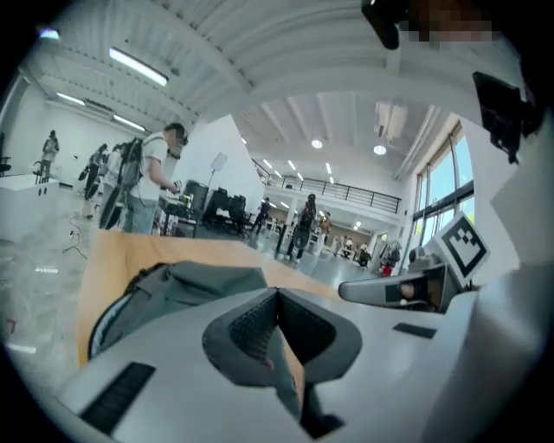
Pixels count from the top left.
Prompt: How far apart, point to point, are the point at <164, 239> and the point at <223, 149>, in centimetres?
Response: ~393.4cm

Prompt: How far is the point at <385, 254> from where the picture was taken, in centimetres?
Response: ~409.0cm

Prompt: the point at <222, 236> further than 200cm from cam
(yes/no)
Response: yes

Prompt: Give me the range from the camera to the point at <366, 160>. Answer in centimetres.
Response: ~518.8cm

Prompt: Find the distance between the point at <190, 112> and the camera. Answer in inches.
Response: ~89.6in

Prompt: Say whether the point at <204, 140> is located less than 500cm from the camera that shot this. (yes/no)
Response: yes

